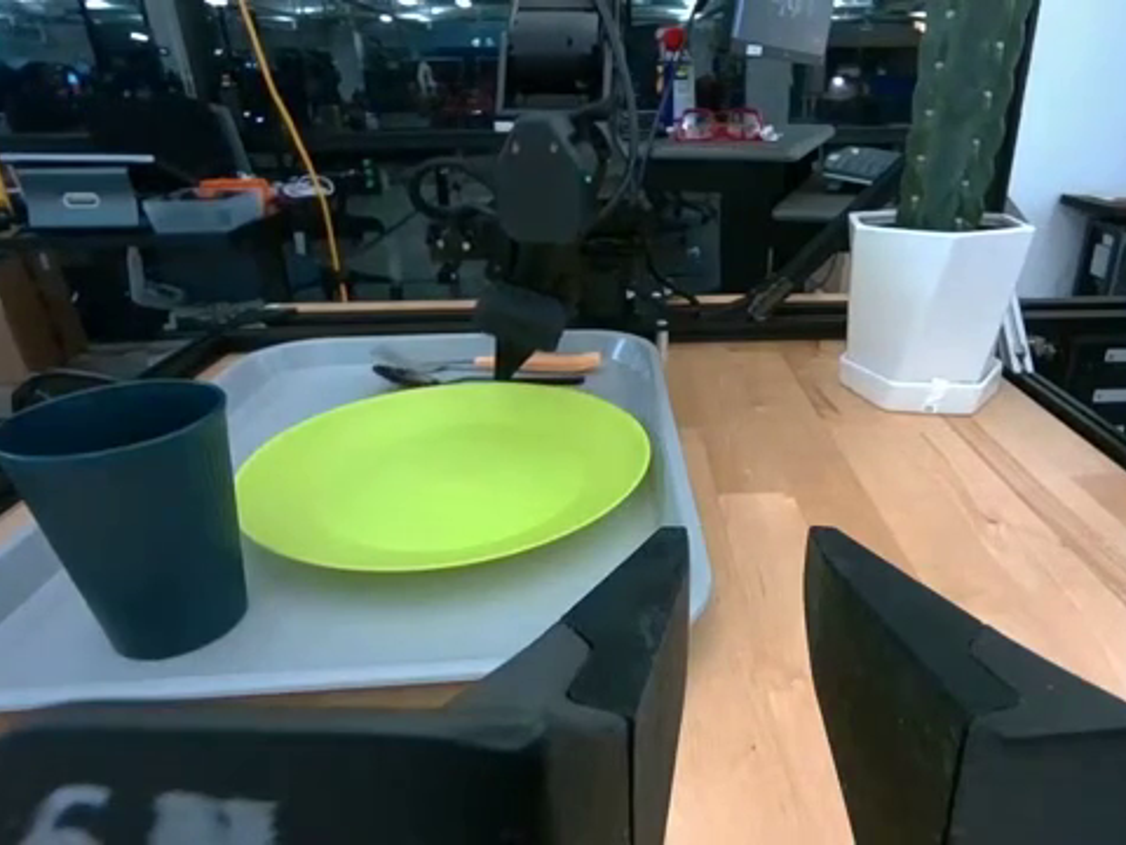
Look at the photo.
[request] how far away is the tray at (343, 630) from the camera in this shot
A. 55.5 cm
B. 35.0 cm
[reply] B
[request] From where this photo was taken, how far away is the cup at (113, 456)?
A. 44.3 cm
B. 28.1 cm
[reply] B
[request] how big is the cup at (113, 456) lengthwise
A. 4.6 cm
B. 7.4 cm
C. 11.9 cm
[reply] C
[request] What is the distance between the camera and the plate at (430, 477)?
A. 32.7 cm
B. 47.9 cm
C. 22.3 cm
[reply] B
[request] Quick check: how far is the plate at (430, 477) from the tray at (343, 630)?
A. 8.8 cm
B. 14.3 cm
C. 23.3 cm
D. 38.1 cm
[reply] B
